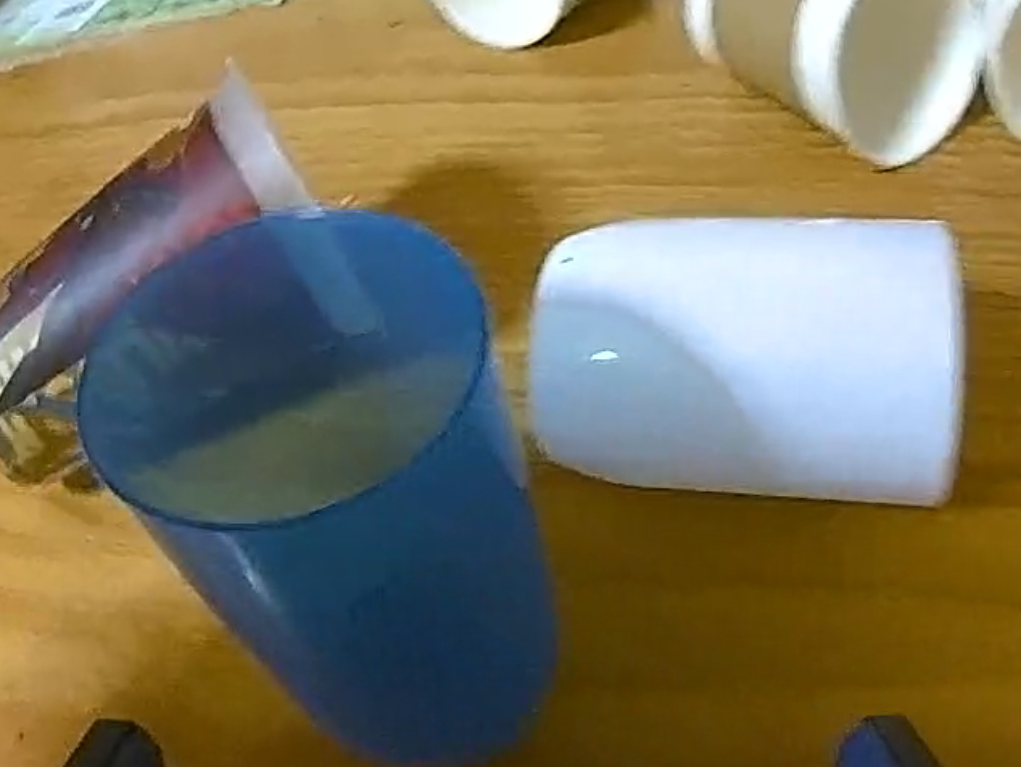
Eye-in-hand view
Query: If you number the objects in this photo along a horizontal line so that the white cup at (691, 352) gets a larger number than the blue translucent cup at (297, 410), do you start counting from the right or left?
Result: left
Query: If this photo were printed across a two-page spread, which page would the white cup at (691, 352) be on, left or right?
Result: right
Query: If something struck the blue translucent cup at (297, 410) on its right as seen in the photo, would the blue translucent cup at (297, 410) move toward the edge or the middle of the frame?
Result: the edge
